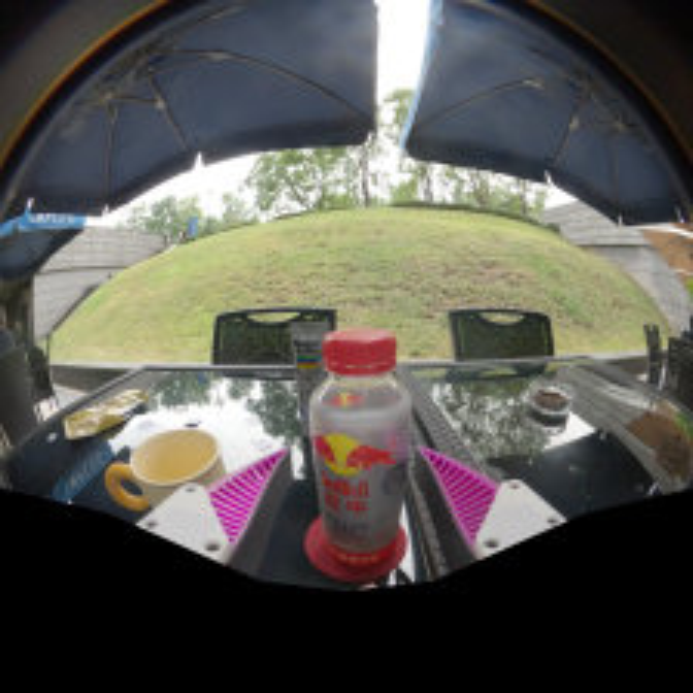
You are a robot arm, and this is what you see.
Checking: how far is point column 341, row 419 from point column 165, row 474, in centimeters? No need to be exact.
18 centimeters
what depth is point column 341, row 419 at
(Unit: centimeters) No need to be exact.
13 centimeters
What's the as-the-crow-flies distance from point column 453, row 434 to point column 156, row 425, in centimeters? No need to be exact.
49 centimeters
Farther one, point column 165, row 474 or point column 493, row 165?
point column 493, row 165
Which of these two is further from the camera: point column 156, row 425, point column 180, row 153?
point column 180, row 153
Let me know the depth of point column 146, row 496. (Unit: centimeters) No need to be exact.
15 centimeters
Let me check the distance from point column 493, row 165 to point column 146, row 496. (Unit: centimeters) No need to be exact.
224 centimeters
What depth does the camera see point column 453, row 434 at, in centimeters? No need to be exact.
35 centimeters
